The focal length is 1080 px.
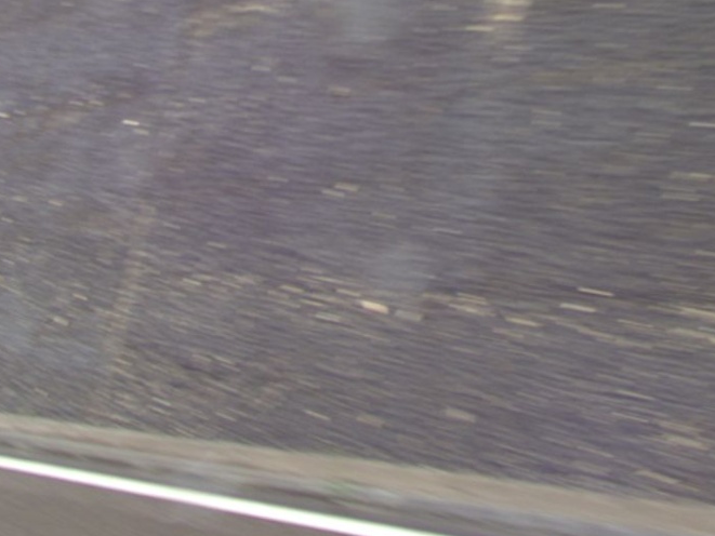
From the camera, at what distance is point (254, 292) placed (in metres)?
10.0

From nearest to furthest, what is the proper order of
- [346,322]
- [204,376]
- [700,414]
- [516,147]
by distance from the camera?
1. [700,414]
2. [516,147]
3. [346,322]
4. [204,376]

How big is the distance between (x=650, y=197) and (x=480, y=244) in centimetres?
139

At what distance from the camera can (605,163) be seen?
26.5 feet

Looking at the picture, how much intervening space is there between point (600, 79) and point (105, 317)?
18.8ft

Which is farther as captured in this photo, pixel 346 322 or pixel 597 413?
pixel 346 322

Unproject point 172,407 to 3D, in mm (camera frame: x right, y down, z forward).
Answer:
(-1784, 1306, 10255)

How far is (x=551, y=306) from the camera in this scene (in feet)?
26.4

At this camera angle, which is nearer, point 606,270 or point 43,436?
point 606,270

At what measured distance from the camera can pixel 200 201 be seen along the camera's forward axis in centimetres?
1082

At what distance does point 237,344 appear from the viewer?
10.1 m

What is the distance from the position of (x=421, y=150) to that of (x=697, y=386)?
3.12 meters

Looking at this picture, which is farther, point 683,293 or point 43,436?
point 43,436

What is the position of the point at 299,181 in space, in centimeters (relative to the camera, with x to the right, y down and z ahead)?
(-55, -79, 1001)

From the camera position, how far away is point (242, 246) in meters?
10.3

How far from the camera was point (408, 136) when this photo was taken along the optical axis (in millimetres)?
9381

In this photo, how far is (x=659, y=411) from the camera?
7317mm

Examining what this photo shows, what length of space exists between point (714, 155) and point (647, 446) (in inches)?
78.6

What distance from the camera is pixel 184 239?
10862 millimetres

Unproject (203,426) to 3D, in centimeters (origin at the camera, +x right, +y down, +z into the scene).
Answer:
(-143, 142, 988)

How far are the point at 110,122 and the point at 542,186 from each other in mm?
5975

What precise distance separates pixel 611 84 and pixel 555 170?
73 centimetres

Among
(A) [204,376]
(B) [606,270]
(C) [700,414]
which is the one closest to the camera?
(C) [700,414]
